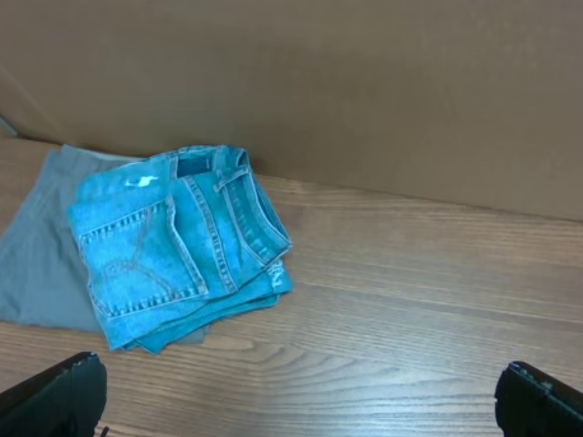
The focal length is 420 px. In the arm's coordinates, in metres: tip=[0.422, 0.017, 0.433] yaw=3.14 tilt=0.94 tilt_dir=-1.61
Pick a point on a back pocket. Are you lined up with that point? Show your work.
Back pocket: pixel (143, 269)
Spot straight below the gripper: (283, 432)
Error right in the image ≈ -0.172 m
Error up in the image ≈ 0.171 m
Image right, in the arm's axes = (cos(yaw), sin(yaw)) = (cos(3.14), sin(3.14)) = (-1.000, 0.002)
Image up, in the arm's axes = (-sin(yaw), cos(yaw)) = (-0.002, -1.000)
Move = error right · image right + error up · image up = -0.172 · (-1.000, 0.002) + 0.171 · (-0.002, -1.000) = (0.172, -0.171) m
New position = tip + move = (0.422, 0.017) + (0.172, -0.171) = (0.594, -0.154) m
Length of the move = √(0.172² + (-0.171)²) = 0.243 m
Lined up (within 0.02 m)? 0.243 ≥ 0.02, so no
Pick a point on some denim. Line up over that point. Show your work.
Denim: pixel (182, 240)
Spot straight below the gripper: (283, 432)
Error right in the image ≈ -0.127 m
Error up in the image ≈ 0.204 m
Image right, in the arm's axes = (cos(yaw), sin(yaw)) = (cos(3.14), sin(3.14)) = (-1.000, 0.002)
Image up, in the arm's axes = (-sin(yaw), cos(yaw)) = (-0.002, -1.000)
Move = error right · image right + error up · image up = -0.127 · (-1.000, 0.002) + 0.204 · (-0.002, -1.000) = (0.127, -0.204) m
New position = tip + move = (0.422, 0.017) + (0.127, -0.204) = (0.549, -0.187) m
Length of the move = √(0.127² + (-0.204)²) = 0.240 m
Lined up to begin with (within 0.02 m)? 0.240 ≥ 0.02, so no
